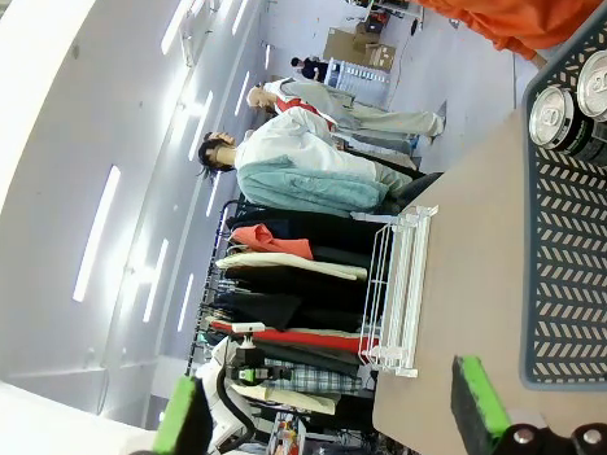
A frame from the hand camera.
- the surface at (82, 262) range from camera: 9.7 feet
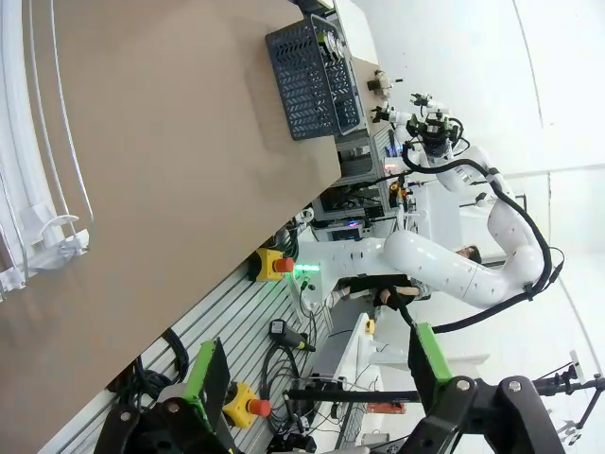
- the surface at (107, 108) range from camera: 1.2 feet
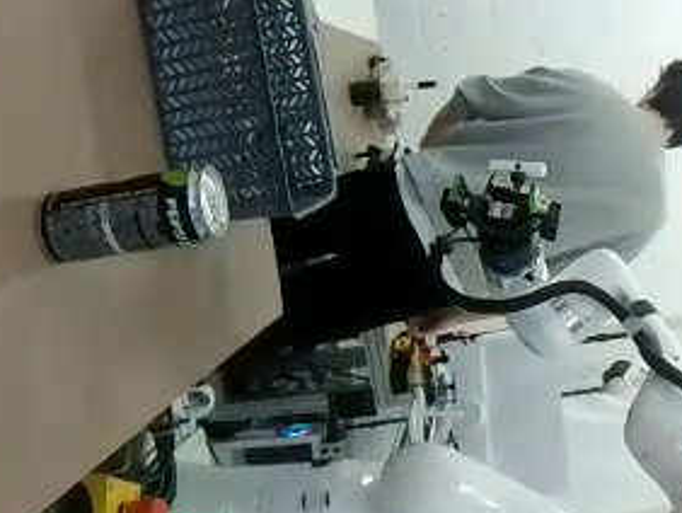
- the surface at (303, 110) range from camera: 3.6 feet
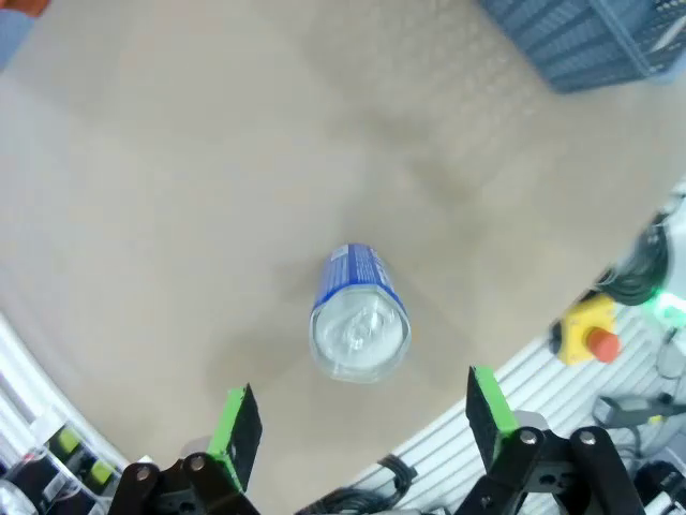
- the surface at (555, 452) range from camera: 0.3 feet
